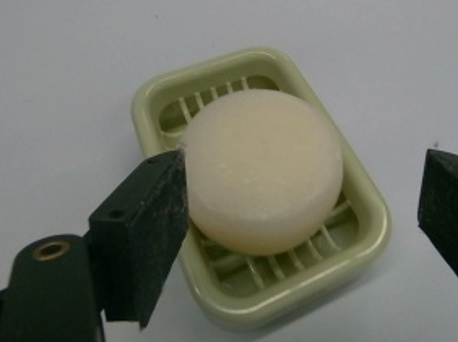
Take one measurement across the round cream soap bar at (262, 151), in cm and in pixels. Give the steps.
Actual span ≈ 6.9 cm
Edges: (255, 90), (274, 254)
Apparent span = √((274 − 255)² + (254 − 90)²) = 165 px
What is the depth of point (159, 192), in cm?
7.8
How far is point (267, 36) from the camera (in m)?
0.236
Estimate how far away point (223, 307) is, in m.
0.123
